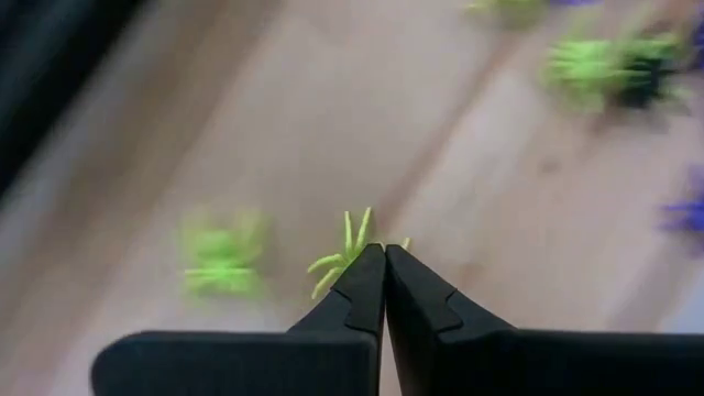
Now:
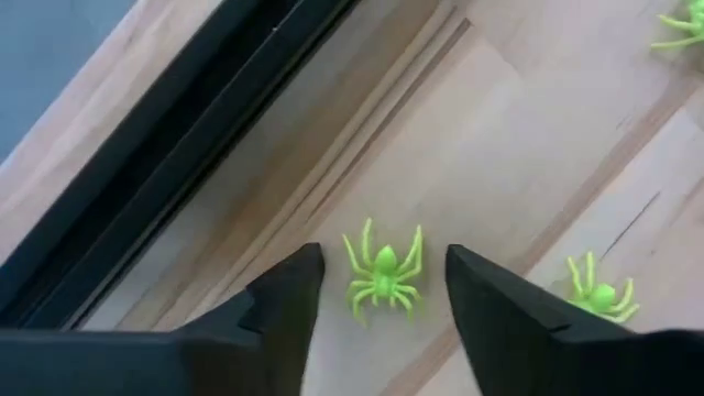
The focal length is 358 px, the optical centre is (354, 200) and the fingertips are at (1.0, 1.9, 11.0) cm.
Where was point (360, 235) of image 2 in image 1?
[194, 224]
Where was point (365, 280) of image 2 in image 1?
[201, 267]
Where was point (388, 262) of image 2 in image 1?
[224, 246]
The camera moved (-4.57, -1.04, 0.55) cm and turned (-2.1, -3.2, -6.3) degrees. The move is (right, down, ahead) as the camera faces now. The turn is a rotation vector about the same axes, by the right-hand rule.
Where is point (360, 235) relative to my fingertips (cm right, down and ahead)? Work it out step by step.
In image 1: (194, 224)
Lens distortion: small
Without the rotation = (194, 224) rotated by (2.1, 3.2, 6.3) degrees = (217, 194)
Shift in x = 217 − 360 = -143 px
Pixels from centre = 217 − 354 = -137 px
Depth = (focal length × move right − pixels from centre × move ahead) / shift = (358 × (-4.57) − (-137) × 0.55) / (-143) = (-1636.06 − (-75.35)) / (-143) = -1560.71 / (-143) = 10.9 cm
Right of the camera = (x − centre x) × depth / focal length = (360 − 354) × 10.9 / 358 = 0.2 cm
Down from the camera = (y − centre y) × depth / focal length = (235 − 200) × 10.9 / 358 = 1.1 cm
Offset = (right, down, depth) − fingertips = (0.2, 1.1, 10.9) − (1.0, 1.9, 11.0) = (-0.8, -0.8, -0.1) cm
Would the fingertips close on that exact spot? yes
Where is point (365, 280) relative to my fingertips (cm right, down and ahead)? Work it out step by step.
In image 1: (201, 267)
Lens distortion: small
Without the rotation = (201, 267) rotated by (2.1, 3.2, 6.3) degrees = (219, 237)
Shift in x = 219 − 365 = -146 px
Pixels from centre = 219 − 354 = -135 px
Depth = (focal length × move right − pixels from centre × move ahead) / shift = (358 × (-4.57) − (-135) × 0.55) / (-146) = (-1636.06 − (-74.25)) / (-146) = -1561.81 / (-146) = 10.7 cm
Right of the camera = (x − centre x) × depth / focal length = (365 − 354) × 10.7 / 358 = 0.3 cm
Down from the camera = (y − centre y) × depth / focal length = (280 − 200) × 10.7 / 358 = 2.4 cm
Offset = (right, down, depth) − fingertips = (0.3, 2.4, 10.7) − (1.0, 1.9, 11.0) = (-0.7, 0.5, -0.3) cm
Would the fingertips close on that exact spot? yes
